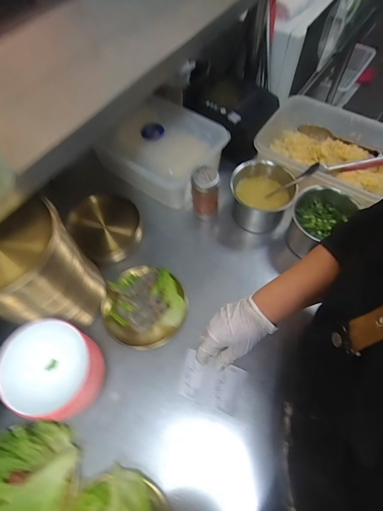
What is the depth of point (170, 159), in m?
0.686
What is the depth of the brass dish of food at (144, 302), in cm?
61.0
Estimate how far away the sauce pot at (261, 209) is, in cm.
68.1
